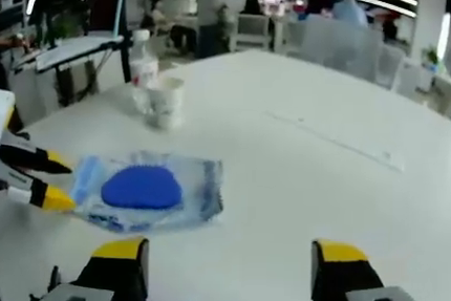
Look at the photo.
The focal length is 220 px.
The paper cup at pixel <166, 90> is how far from the camera? Use a full sentence. -> The camera sees the paper cup at pixel <166, 90> at a depth of 14.1 inches.
Would you say the paper cup at pixel <166, 90> is wider than 2 inches? -> Yes
